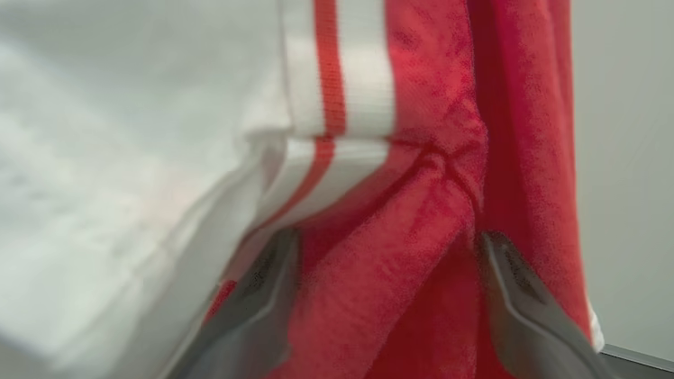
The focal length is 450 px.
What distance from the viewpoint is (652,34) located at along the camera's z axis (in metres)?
0.511

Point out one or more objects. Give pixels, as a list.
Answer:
- hanging red fabric (387, 243)

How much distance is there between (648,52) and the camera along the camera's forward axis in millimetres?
519

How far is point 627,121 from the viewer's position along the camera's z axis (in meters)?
0.555

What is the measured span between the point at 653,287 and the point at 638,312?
49 millimetres

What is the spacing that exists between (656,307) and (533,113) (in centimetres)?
69.5

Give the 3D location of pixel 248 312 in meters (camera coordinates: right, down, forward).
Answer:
(-0.017, 0.023, 0.084)

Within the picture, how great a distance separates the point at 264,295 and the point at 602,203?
65.1 cm

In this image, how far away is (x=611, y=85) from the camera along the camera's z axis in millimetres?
552

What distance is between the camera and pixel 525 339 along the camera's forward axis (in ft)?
0.248

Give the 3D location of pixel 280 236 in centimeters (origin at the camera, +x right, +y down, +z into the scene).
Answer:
(-1.3, 1.1, 10.1)

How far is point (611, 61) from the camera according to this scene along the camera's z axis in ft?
1.785

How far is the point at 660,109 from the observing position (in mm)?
532

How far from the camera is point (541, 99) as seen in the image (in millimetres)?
101
